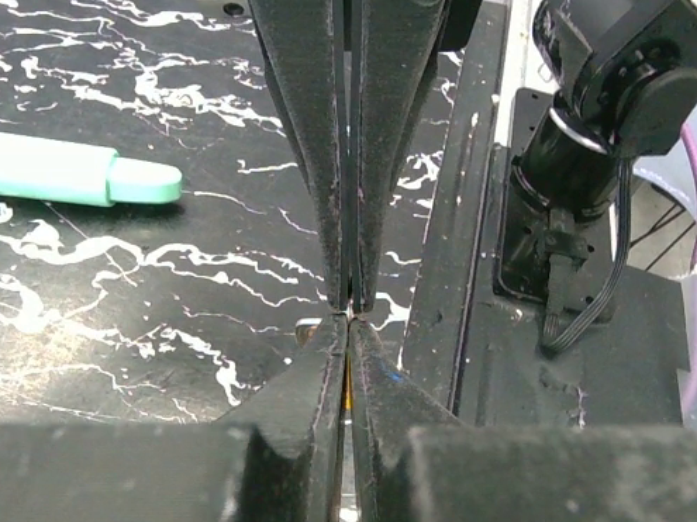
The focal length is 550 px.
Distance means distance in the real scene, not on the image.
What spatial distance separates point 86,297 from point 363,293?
0.195 meters

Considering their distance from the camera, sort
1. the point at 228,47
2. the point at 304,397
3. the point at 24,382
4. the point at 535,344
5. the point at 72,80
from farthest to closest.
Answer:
the point at 228,47 > the point at 72,80 > the point at 535,344 > the point at 24,382 > the point at 304,397

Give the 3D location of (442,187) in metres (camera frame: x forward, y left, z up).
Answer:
(0.361, -0.062, 0.048)

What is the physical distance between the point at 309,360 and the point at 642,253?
0.314 meters

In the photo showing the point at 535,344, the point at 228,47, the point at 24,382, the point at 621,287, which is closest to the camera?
the point at 24,382

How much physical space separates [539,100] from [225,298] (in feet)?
0.950

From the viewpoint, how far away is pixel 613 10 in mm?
255

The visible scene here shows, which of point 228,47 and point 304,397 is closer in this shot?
point 304,397

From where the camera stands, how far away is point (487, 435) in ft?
0.110

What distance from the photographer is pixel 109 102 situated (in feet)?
1.188

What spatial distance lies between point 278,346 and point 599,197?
216mm

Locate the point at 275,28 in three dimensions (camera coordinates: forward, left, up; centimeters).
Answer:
(10.5, 1.4, 4.4)

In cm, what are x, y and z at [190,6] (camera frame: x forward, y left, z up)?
(44.0, 12.6, 20.3)

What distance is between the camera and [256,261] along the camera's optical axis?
0.305 m

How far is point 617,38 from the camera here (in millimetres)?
248

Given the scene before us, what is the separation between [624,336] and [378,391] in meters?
0.266

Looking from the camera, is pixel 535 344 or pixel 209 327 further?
pixel 535 344

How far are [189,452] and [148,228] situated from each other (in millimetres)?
294

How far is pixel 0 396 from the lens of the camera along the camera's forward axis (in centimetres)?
24.3

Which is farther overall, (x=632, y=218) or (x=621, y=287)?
(x=632, y=218)

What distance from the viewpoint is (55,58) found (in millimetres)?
380

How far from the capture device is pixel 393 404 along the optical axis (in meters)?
0.086

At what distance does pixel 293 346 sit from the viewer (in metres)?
0.278
